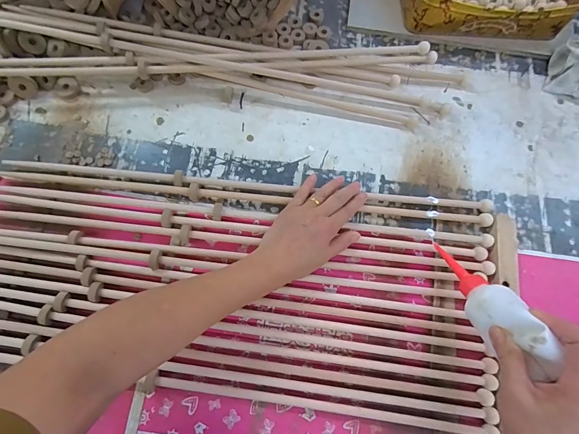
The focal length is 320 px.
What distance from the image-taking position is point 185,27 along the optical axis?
0.519m

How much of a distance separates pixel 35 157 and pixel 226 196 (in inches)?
11.16

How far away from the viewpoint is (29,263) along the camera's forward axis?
403 millimetres

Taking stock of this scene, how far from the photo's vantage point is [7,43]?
448mm

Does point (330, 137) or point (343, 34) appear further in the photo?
point (343, 34)

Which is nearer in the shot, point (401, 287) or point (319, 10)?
point (401, 287)

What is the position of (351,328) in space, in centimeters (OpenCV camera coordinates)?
(8.1, 14.9, 42.6)

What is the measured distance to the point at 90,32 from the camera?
45.6 centimetres

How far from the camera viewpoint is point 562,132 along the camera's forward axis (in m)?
0.545

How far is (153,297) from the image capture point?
30.1cm

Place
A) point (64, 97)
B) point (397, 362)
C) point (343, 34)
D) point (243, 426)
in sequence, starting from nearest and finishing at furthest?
point (243, 426) < point (397, 362) < point (64, 97) < point (343, 34)

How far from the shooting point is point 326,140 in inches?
19.96

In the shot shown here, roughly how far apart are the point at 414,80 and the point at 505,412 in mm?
480

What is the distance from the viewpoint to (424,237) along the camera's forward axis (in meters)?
0.464

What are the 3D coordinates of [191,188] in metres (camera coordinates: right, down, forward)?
(-0.138, -0.040, 0.437)

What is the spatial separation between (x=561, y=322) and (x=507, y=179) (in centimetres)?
26.8

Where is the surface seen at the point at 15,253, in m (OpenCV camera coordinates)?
(-0.365, 0.049, 0.399)

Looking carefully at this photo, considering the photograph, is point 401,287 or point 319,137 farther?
point 319,137

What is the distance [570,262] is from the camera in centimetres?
48.2

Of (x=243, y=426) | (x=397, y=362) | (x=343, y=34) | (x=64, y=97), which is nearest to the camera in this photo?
(x=243, y=426)

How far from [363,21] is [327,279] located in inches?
18.02

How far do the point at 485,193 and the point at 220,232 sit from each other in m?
0.403

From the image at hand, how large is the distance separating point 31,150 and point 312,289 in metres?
0.454
